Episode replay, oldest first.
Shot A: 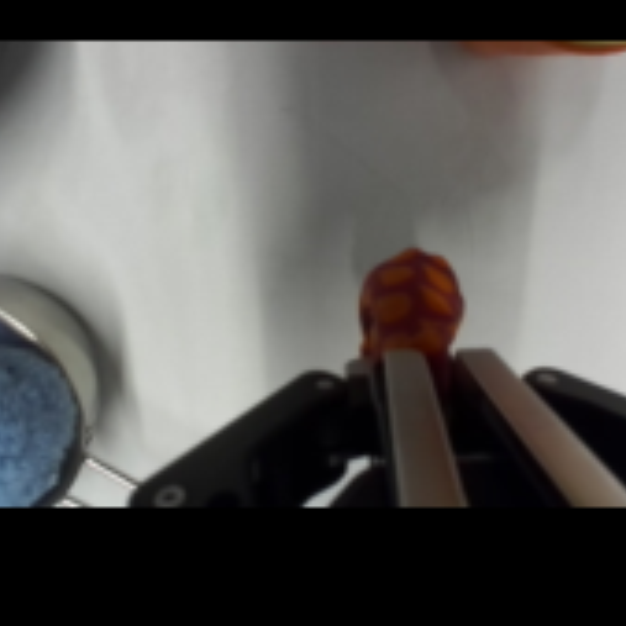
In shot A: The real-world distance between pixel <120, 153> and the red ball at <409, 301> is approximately 15.8 cm.
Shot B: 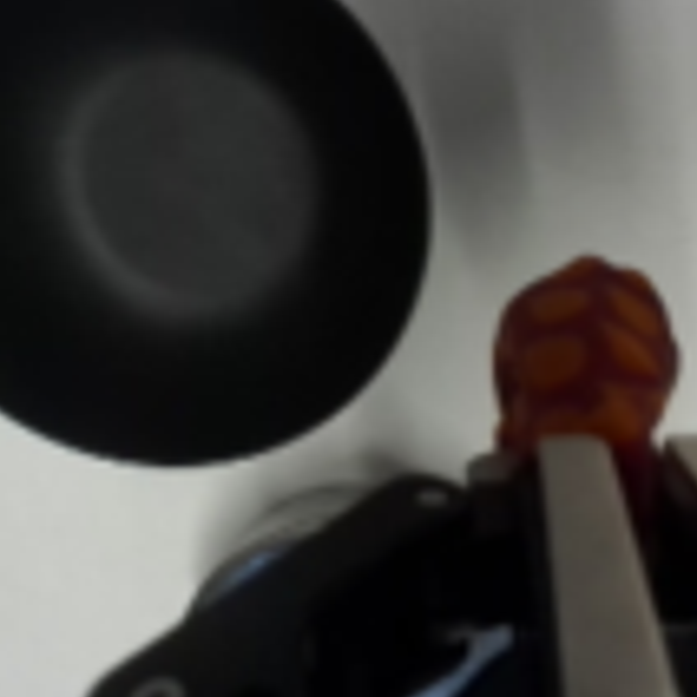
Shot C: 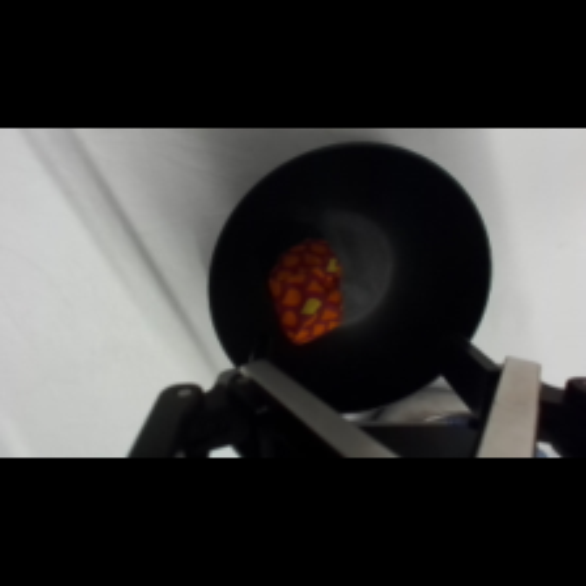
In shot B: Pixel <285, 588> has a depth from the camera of 9.6 cm.
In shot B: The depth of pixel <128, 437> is 28.4 cm.
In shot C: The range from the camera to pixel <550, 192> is 24.4 cm.
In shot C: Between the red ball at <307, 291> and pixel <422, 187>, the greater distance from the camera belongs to the red ball at <307, 291>.
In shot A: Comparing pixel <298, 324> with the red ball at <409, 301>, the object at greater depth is pixel <298, 324>.
